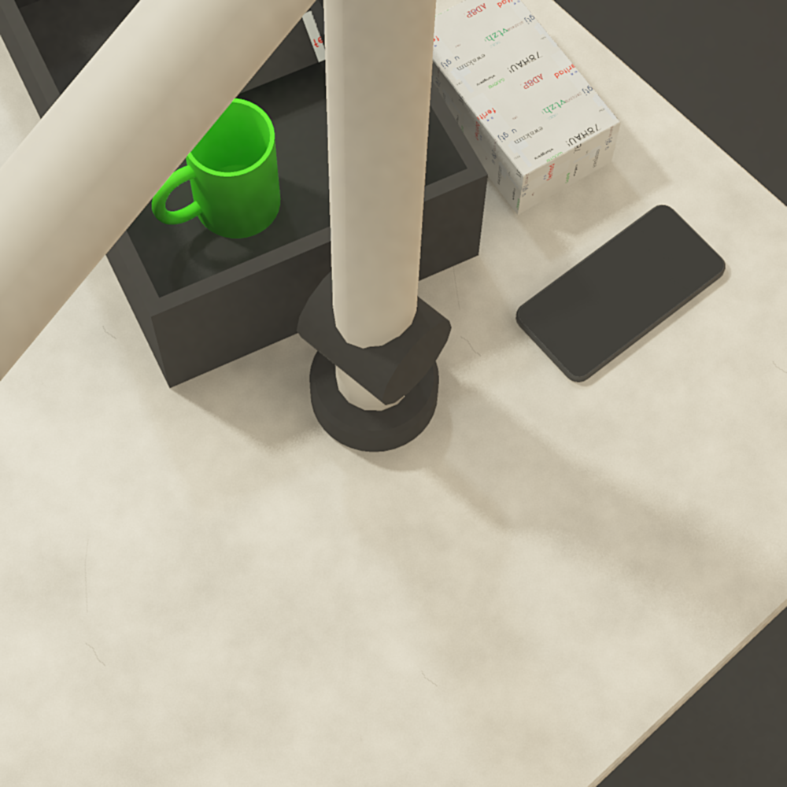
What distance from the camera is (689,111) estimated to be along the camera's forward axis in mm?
2503

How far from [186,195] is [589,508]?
15.75 inches

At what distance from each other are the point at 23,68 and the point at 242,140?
0.178 m

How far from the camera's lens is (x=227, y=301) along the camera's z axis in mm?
1221

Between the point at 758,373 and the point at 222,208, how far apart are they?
422 millimetres

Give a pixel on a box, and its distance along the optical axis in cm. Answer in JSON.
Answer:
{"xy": [519, 100], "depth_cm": 133.7}

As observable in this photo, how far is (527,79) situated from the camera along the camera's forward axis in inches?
52.95

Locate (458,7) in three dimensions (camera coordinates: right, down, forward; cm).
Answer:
(5.1, -30.5, 137.2)

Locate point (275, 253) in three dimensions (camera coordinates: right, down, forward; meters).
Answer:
(-0.082, -0.098, 1.211)

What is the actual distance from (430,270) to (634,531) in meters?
0.254

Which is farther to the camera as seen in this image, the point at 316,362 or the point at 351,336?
the point at 316,362

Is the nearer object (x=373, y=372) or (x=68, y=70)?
(x=373, y=372)

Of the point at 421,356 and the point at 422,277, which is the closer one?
the point at 421,356

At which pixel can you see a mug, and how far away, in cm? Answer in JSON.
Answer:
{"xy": [229, 193], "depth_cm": 128.6}

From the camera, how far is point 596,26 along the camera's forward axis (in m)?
2.562

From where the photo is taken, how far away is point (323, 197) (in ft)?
4.476

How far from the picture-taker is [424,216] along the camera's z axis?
1.250m

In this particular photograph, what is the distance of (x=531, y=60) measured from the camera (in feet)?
4.437

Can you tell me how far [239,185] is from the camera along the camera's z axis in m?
1.278
